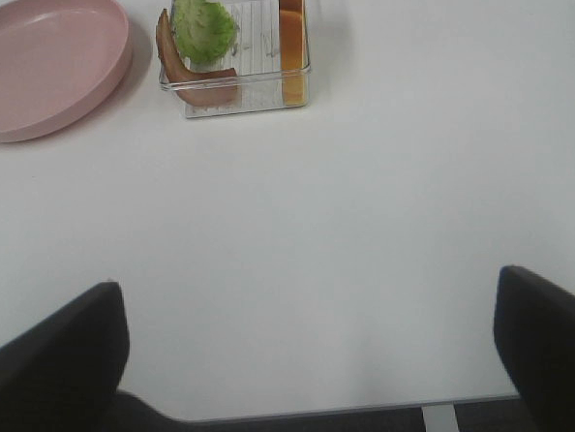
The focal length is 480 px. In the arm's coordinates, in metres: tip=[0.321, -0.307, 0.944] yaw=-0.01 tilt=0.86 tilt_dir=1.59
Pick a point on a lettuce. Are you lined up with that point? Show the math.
Lettuce: pixel (201, 25)
Spot straight below the gripper: (307, 390)
Error right in the picture: about -0.101 m
Error up in the picture: about 0.337 m
Picture right, in the arm's axes = (cos(yaw), sin(yaw)) = (cos(-0.01), sin(-0.01)) = (1.000, -0.010)
Picture up, in the arm's axes = (-sin(yaw), cos(yaw)) = (0.010, 1.000)
Move = error right * picture right + error up * picture up = -0.101 * (1.000, -0.010) + 0.337 * (0.010, 1.000) = (-0.098, 0.338) m
New position = tip + move = (0.321, -0.307) + (-0.098, 0.338) = (0.223, 0.031) m
Distance to move = sqrt((-0.098)^2 + 0.338^2) = 0.352 m
Lined up (within 0.02 m)? 0.352 >= 0.02, so no
